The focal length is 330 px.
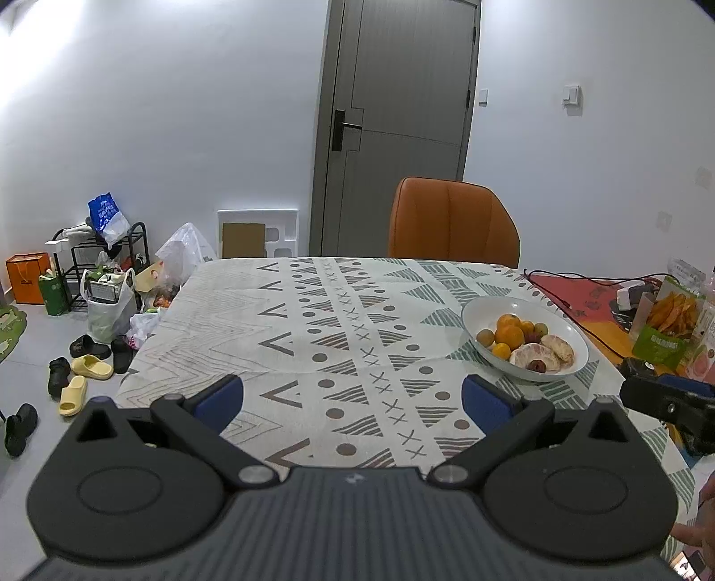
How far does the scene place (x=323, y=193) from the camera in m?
1.780

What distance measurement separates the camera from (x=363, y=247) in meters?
1.967

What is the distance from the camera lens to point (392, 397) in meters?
0.351

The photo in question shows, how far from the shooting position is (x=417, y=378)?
0.382m

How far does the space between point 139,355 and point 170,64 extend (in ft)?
5.769

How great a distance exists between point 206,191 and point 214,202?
0.080m

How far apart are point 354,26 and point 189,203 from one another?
135.1 cm

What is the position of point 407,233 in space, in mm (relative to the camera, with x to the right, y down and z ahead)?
(145, -178, 889)

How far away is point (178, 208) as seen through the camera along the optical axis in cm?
164.7

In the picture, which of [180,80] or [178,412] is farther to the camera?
[180,80]

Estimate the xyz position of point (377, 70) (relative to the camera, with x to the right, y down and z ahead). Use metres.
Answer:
(0.125, -1.236, 1.499)

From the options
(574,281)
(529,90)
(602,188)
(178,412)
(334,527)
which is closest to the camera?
(334,527)

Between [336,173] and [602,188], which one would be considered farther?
[336,173]

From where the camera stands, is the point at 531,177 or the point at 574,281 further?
the point at 531,177

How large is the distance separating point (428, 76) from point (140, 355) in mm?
1915

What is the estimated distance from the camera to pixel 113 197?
1514 millimetres

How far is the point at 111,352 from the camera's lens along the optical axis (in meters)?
1.318

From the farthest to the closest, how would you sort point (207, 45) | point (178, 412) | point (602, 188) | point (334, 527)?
point (207, 45) → point (602, 188) → point (178, 412) → point (334, 527)

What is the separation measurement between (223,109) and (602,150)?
1.746 metres

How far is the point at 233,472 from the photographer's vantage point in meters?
0.058

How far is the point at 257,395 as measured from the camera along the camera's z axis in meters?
0.328

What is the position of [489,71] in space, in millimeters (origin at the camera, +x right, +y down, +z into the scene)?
(753, -1265, 1422)

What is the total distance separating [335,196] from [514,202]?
0.956 metres
